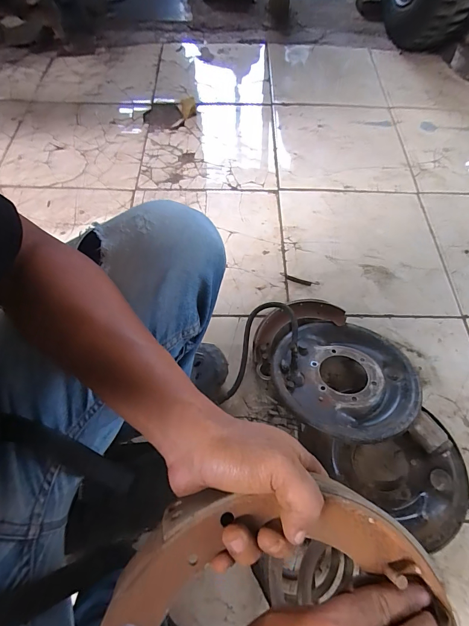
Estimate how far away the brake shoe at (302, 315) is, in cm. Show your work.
Edge pixels: (254, 365), (340, 307)
Physical size across the line of sight ≈ 22.9 cm
Apparent size = √((340 - 254)² + (365 - 307)²) = 104 px
Focal length ≈ 340 px
Depth = focal length · physical size / apparent size = 340 · 22.9 / 104 = 74.9 cm
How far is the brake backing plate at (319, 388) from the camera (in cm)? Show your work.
Edge pixels: (272, 381), (420, 381)
Physical size across the line of sight ≈ 28.7 cm
Apparent size = 420 - 272 = 148 px
Depth = focal length · physical size / apparent size = 340 · 28.7 / 148 = 65.9 cm
